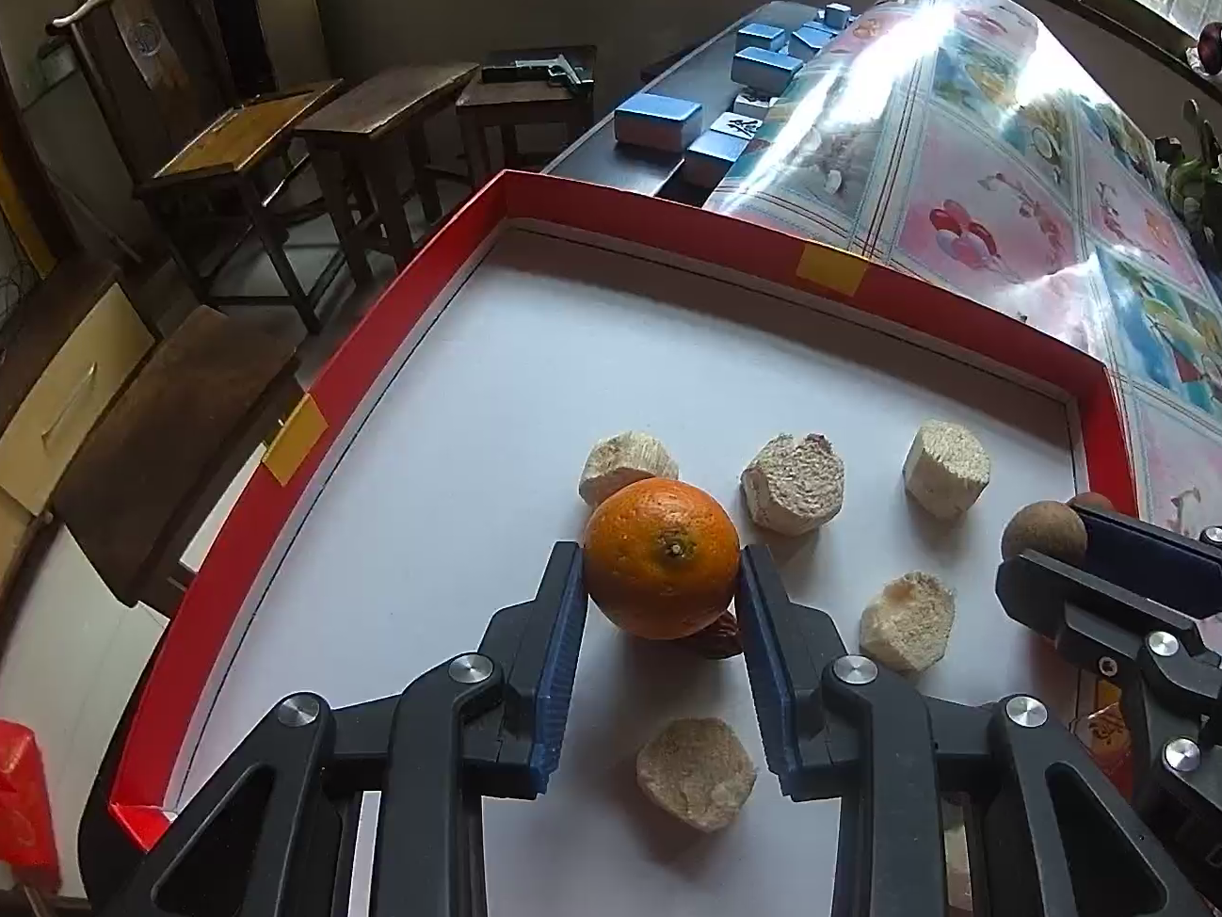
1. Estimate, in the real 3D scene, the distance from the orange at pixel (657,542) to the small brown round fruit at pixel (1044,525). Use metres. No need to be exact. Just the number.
0.09
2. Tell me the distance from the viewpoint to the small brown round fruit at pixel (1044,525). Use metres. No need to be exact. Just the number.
0.12
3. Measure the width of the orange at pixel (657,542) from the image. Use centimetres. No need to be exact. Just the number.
3
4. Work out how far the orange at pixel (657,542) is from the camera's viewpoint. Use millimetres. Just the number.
107
